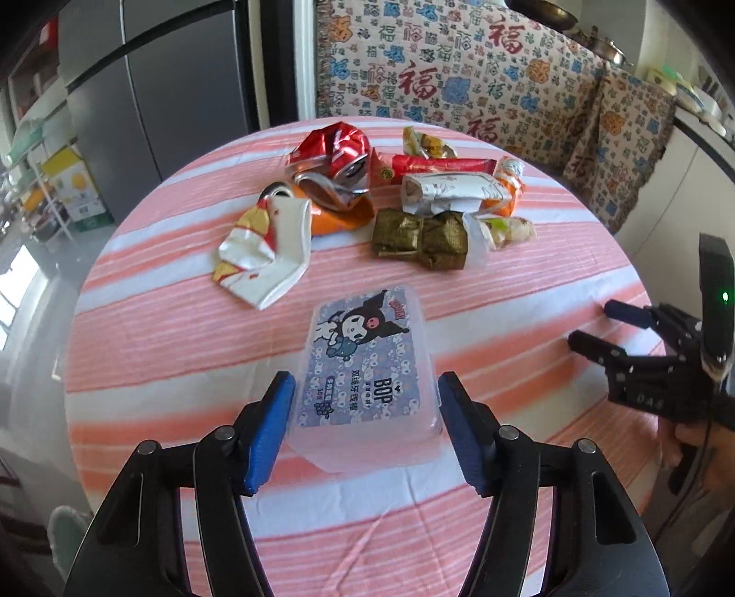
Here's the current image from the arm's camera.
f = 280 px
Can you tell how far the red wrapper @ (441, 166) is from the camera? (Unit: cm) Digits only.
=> 23.4
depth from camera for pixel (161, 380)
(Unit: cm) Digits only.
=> 14.4
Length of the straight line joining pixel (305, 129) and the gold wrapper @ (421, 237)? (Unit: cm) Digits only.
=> 29.3
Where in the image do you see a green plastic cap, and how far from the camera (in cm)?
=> not found
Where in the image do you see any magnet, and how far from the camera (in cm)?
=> no magnet in view
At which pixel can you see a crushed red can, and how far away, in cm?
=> (331, 156), 21.8 centimetres
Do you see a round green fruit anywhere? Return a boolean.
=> false
